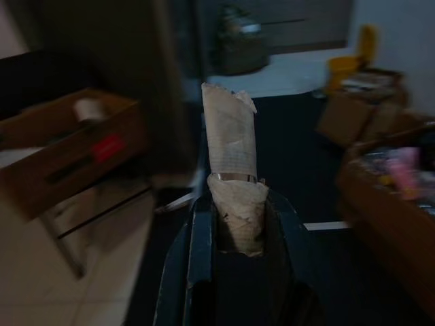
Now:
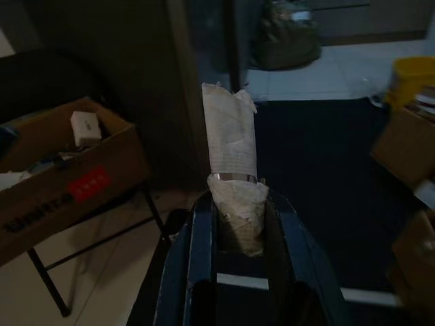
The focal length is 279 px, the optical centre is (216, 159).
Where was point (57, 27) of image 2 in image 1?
[58, 31]
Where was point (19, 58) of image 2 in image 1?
[24, 57]
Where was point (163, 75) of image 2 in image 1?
[151, 69]
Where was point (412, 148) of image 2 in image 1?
[344, 118]
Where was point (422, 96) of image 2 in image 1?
[347, 81]
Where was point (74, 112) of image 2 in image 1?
[78, 100]
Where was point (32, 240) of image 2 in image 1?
[63, 193]
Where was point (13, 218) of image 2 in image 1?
[52, 172]
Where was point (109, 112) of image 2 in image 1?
[112, 96]
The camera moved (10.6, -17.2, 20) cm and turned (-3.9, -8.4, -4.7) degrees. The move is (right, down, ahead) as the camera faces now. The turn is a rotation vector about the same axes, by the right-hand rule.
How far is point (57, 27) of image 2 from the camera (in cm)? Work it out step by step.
Same point in image 1: (58, 31)
Lens distortion: small
Without the rotation = (58, 31) rotated by (3.9, 8.4, 4.7) degrees = (115, 6)
Parallax in x = 115 − 57 = 58 px
Pixels from centre = 115 − 216 = -101 px
Depth = (focal length × move right − pixels from centre × move ahead) / parallax = (279 × 10.6 − (-101) × 20) / 58 = (2957.4 − (-2020)) / 58 = 4977.4 / 58 = 85.8 cm
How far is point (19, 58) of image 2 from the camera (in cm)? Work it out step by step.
Same point in image 1: (24, 57)
Lens distortion: small
Without the rotation = (24, 57) rotated by (3.9, 8.4, 4.7) degrees = (84, 31)
Parallax in x = 84 − 19 = 65 px
Pixels from centre = 84 − 216 = -132 px
Depth = (focal length × move right − pixels from centre × move ahead) / parallax = (279 × 10.6 − (-132) × 20) / 65 = (2957.4 − (-2640)) / 65 = 5597.4 / 65 = 86.1 cm
